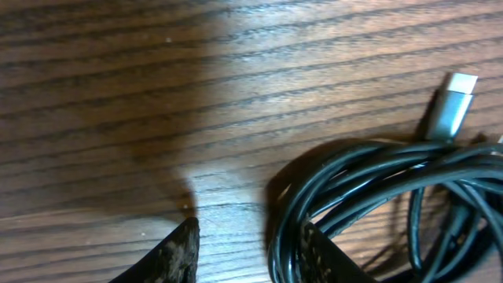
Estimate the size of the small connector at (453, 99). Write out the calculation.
Real size ≈ 2.9 cm
Endpoints: (437, 140), (464, 73)
Size in pixels = sqrt((464 - 437)^2 + (140 - 73)^2) = 72 px
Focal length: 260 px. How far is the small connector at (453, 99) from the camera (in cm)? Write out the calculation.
Distance = focal length * real size / size in pixels = 260 * 2.9 / 72 = 10.5 cm
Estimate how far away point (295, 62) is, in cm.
8.5
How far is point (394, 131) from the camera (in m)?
0.106
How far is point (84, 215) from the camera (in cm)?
8.8
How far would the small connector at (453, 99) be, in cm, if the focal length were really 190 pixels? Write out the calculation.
Distance = focal length * real size / size in pixels = 190 * 2.9 / 72 = 7.7 cm
